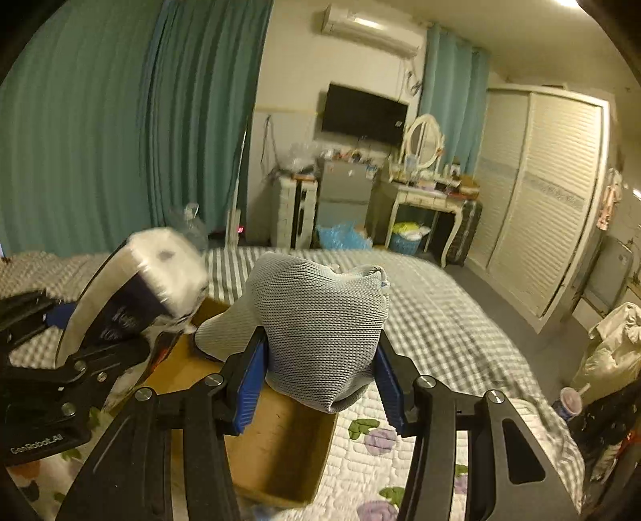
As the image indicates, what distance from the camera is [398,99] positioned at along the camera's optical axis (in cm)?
171.5

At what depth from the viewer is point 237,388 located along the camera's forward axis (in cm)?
7.6

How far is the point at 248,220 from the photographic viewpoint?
2.028 m

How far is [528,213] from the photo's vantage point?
152.2cm

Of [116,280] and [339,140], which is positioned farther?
[339,140]

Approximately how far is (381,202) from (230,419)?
204.8 centimetres

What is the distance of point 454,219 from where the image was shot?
1.993m

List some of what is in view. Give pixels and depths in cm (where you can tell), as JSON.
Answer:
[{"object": "box", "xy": [280, 453], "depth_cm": 22.8}, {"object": "dressing table", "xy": [421, 200], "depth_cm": 180.4}, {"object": "wardrobe", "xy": [540, 192]}, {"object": "rolled grey knitted sock", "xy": [320, 320], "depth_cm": 10.1}]

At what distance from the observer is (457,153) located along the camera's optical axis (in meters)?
2.009

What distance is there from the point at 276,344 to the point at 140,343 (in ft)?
0.255

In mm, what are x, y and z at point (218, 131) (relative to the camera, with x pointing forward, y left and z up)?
(1652, 821, 1108)

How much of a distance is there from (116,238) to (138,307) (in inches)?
66.68

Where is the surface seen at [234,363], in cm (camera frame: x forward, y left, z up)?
(9.1, 3.5, -3.8)

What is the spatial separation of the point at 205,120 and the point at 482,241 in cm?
276.3

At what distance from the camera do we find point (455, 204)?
187.5cm

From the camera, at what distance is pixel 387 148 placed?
6.297 feet

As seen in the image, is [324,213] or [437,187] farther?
[437,187]

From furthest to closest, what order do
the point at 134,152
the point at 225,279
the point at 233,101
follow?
the point at 233,101 > the point at 134,152 > the point at 225,279
